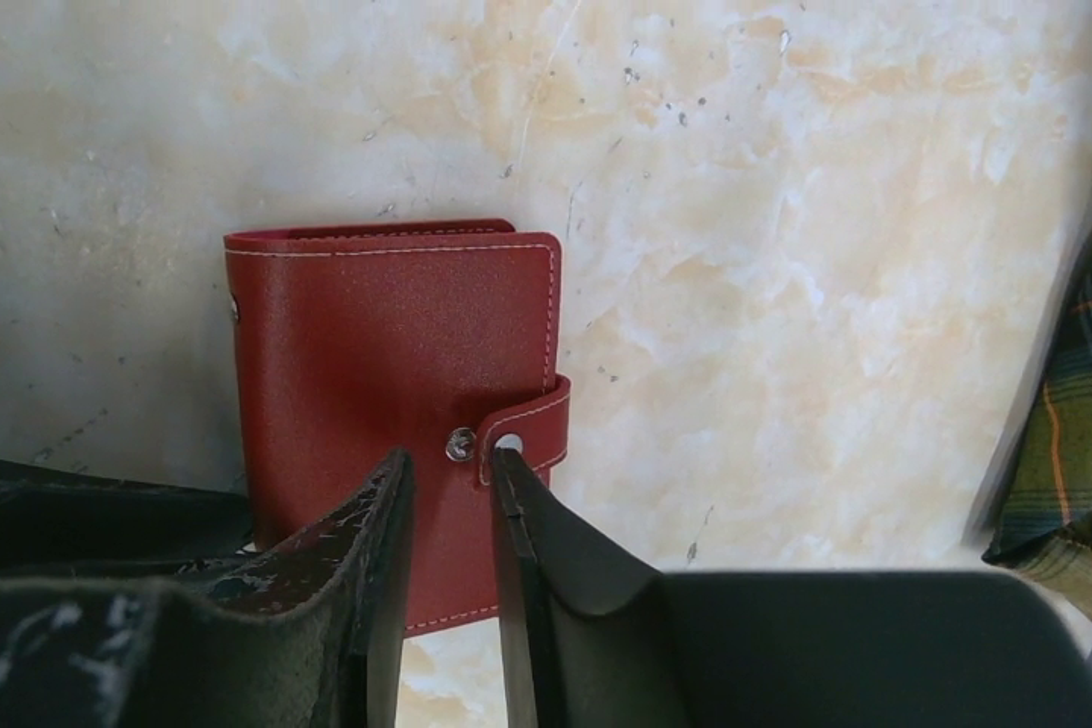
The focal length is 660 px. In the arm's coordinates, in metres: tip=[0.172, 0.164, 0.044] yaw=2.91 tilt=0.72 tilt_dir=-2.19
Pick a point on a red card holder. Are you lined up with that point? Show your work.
Red card holder: pixel (398, 314)
Spot straight below the gripper: (438, 440)
Error right in the image ≈ -0.010 m
Error up in the image ≈ 0.032 m
Image right, in the arm's axes = (cos(yaw), sin(yaw)) = (cos(2.91), sin(2.91)) = (-0.973, 0.230)
Image up, in the arm's axes = (-sin(yaw), cos(yaw)) = (-0.230, -0.973)
Move = error right * image right + error up * image up = -0.010 * (-0.973, 0.230) + 0.032 * (-0.230, -0.973) = (0.002, -0.033) m
Goal = tip + move = (0.172, 0.164) + (0.002, -0.033) = (0.174, 0.131) m
Length of the move = sqrt(0.002^2 + (-0.033)^2) = 0.033 m
Lined up (within 0.02 m)? 0.033 >= 0.02, so no
